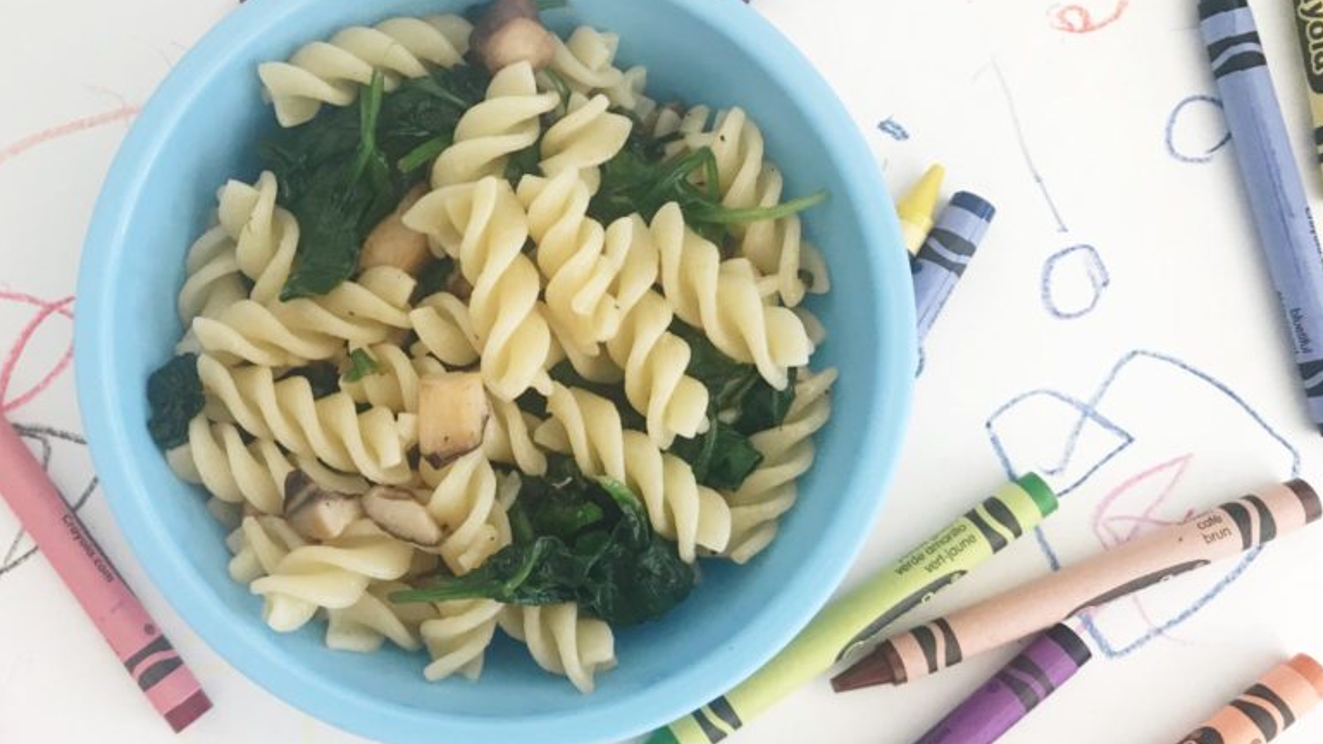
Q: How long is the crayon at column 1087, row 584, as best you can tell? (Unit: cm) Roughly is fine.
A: 9 centimeters
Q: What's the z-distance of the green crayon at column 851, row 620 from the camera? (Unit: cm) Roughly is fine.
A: 35 centimeters
